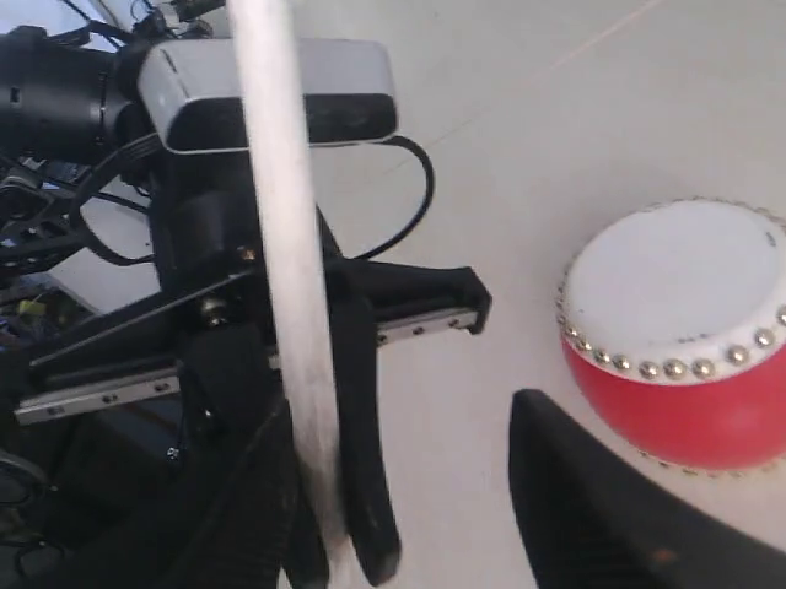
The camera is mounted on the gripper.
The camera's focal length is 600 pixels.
With respect to the gripper tips, the lateral displacement of the red drum at <672, 300> is 5.3 inches right.
The approach depth from the fingertips to the red drum at <672, 300> is about 6.6 inches.
